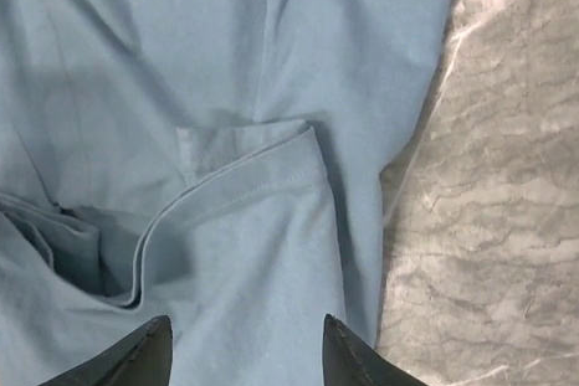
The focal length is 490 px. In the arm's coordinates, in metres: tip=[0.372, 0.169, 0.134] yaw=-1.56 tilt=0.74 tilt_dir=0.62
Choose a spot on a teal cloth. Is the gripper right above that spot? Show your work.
Teal cloth: at (186, 134)
Spot straight below the gripper: (353, 251)
Offset right in the picture ≈ -0.091 m
Offset up in the picture ≈ 0.054 m
Picture right, in the arm's axes = (cos(yaw), sin(yaw)) = (cos(-1.56), sin(-1.56)) = (0.011, -1.000)
Picture up, in the arm's axes = (-sin(yaw), cos(yaw)) = (1.000, 0.011)
Move = offset right × picture right + offset up × picture up = -0.091 × (0.011, -1.000) + 0.054 × (1.000, 0.011) = (0.053, 0.092) m
New position = tip + move = (0.372, 0.169) + (0.053, 0.092) = (0.425, 0.261) m
Distance to move = √(0.053² + 0.092²) = 0.106 m
Lined up (within 0.02 m)? 0.106 ≥ 0.02, so no
